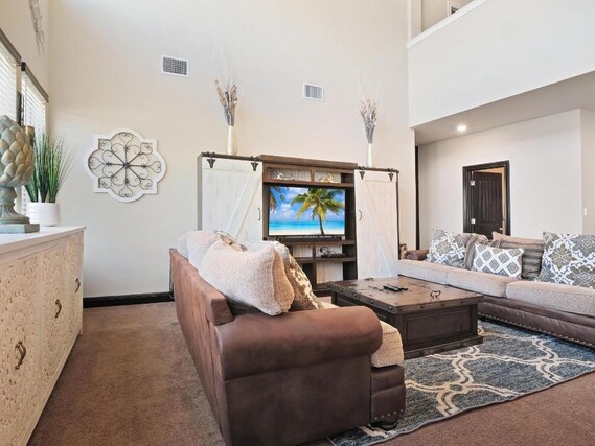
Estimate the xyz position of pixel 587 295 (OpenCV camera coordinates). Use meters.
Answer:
(2.28, 0.57, 2.86)

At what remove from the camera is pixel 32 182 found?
2.84 meters

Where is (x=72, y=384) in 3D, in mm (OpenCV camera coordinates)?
(-1468, 1057, 2220)

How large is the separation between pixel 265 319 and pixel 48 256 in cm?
132

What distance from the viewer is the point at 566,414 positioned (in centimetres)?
195

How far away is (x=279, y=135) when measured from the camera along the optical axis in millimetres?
5493

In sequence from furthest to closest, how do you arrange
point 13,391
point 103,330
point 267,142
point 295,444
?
point 267,142 > point 103,330 > point 295,444 > point 13,391

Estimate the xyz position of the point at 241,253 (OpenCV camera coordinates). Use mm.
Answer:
(-267, 142, 1630)

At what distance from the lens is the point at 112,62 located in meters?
4.45

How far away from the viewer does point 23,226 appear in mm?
1685

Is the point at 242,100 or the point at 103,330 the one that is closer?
the point at 103,330

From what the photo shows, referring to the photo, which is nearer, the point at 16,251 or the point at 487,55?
the point at 16,251

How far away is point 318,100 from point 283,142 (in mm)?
975

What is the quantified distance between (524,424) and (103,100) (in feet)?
17.0

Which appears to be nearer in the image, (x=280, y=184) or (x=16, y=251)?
(x=16, y=251)

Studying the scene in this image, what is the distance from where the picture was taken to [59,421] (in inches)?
71.5

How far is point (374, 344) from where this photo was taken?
1685mm

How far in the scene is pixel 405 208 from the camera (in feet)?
21.7

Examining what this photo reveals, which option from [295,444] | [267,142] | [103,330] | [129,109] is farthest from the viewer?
[267,142]

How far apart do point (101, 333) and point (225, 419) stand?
2.40 metres

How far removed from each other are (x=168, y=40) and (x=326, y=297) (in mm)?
4219

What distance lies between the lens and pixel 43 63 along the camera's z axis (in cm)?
392

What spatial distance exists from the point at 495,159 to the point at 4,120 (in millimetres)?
7040
